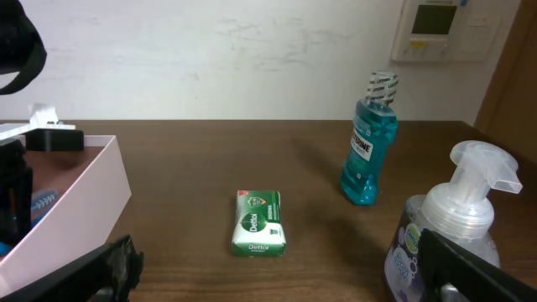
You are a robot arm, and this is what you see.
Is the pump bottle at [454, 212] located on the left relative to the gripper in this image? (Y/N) N
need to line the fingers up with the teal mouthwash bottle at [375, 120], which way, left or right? right
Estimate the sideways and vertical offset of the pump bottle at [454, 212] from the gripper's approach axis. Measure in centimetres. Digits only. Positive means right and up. [13.4, -4.9]
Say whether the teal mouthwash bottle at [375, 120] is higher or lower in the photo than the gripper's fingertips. higher
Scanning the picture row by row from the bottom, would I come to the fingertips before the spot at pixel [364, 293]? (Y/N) N
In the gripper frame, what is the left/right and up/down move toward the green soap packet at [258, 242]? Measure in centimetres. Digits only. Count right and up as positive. [-0.9, -13.4]
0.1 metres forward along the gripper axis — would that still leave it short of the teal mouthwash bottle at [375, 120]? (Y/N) Y
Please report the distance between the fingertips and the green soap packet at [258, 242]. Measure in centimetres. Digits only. 19.9
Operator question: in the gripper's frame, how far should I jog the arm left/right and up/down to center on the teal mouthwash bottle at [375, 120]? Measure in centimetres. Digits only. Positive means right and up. [13.0, -3.2]
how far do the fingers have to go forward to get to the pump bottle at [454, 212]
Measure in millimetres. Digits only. 85
